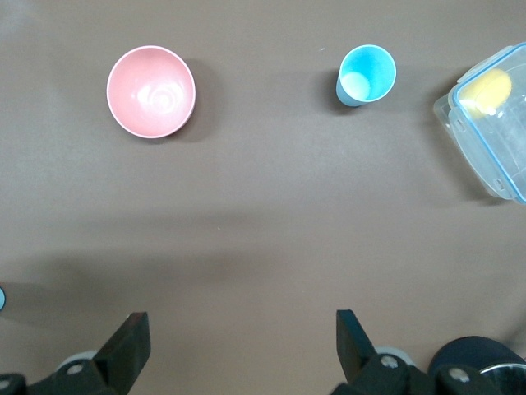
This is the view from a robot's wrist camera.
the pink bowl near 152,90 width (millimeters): 135
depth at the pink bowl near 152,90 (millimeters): 506
